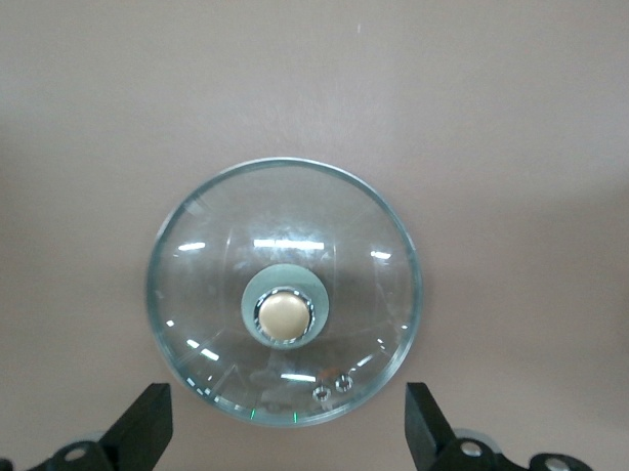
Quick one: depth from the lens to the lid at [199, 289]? 34.6 cm
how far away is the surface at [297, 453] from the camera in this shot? 36.5 cm
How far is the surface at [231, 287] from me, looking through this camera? 34.7 cm
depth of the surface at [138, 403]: 13.0 cm
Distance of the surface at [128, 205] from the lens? 33.6 cm
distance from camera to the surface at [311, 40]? 32.8 cm
